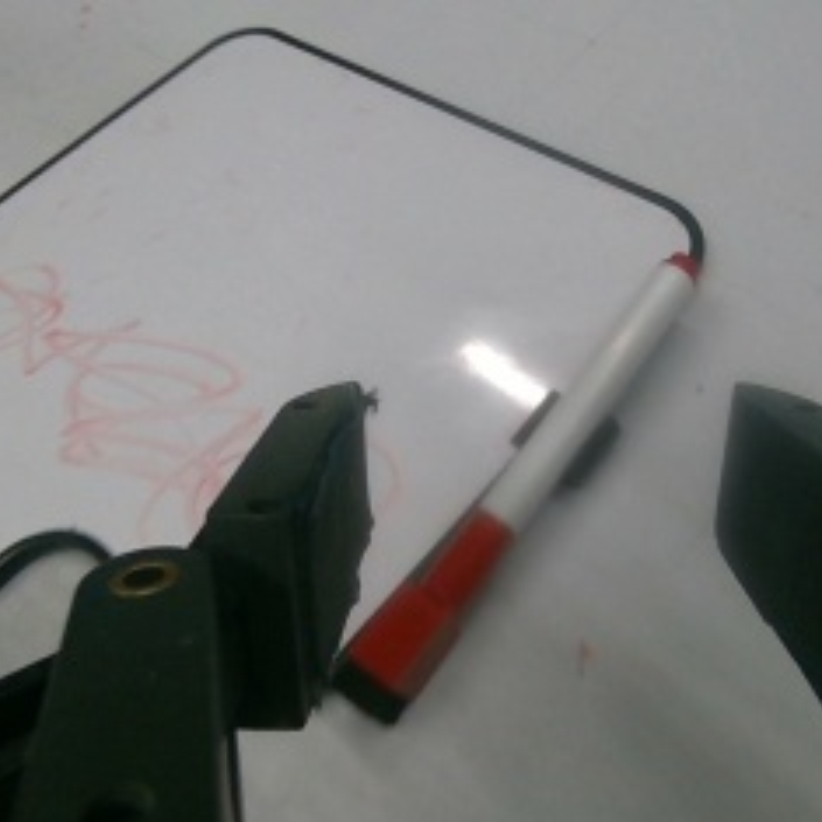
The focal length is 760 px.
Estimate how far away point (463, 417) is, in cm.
17.8
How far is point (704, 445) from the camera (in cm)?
16.9
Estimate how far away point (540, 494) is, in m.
0.162
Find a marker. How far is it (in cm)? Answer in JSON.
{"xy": [397, 652], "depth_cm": 14.1}
